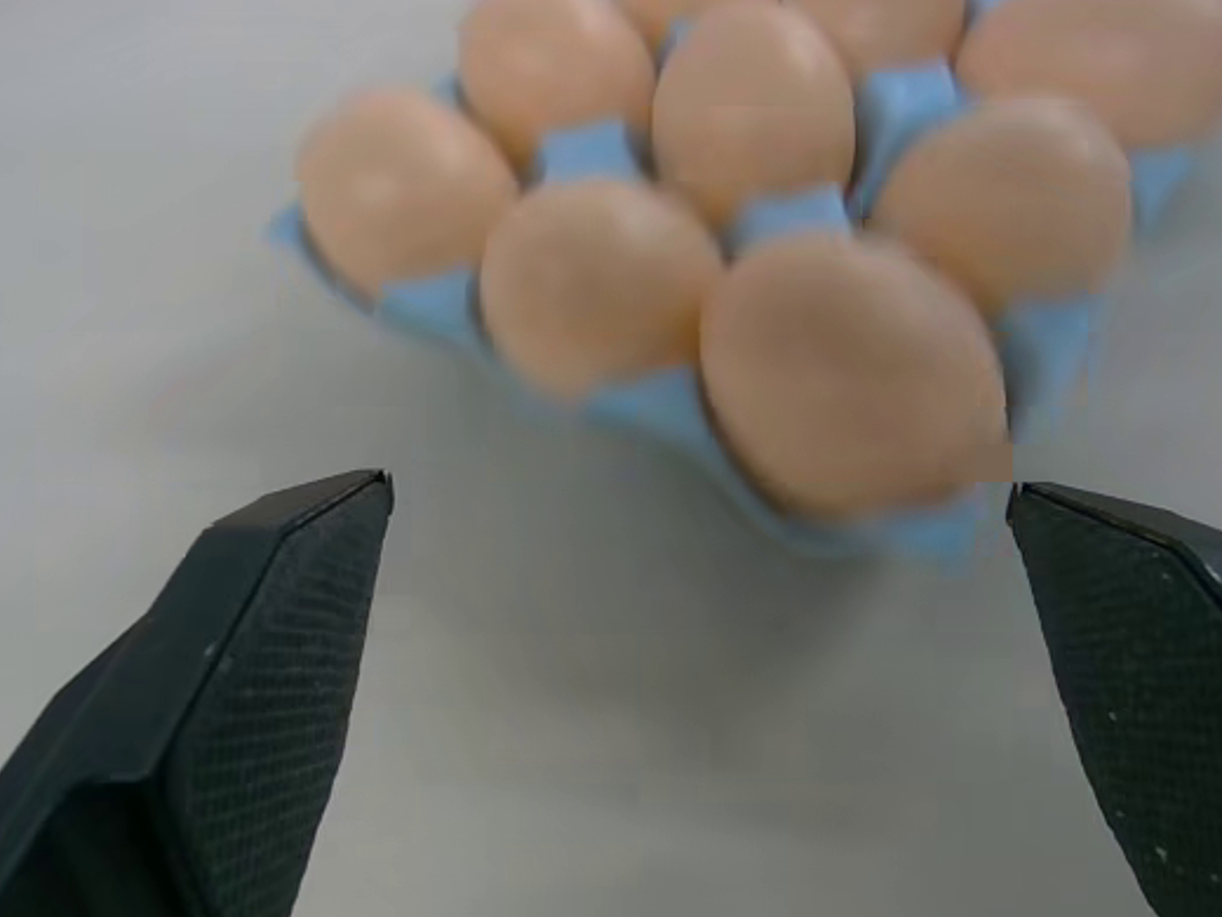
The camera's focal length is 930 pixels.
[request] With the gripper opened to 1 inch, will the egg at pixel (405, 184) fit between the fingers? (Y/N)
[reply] N
